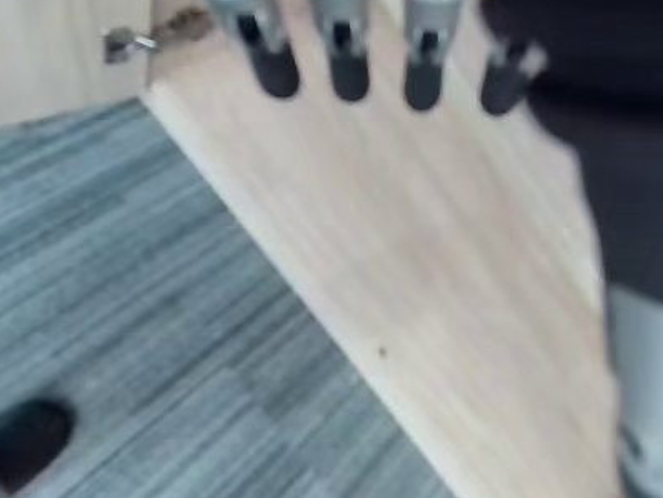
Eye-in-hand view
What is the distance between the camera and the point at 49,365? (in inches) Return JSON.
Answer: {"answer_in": 22.2}
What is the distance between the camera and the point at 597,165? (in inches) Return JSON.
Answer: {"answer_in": 1.7}
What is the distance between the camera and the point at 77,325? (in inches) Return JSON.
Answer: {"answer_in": 22.6}
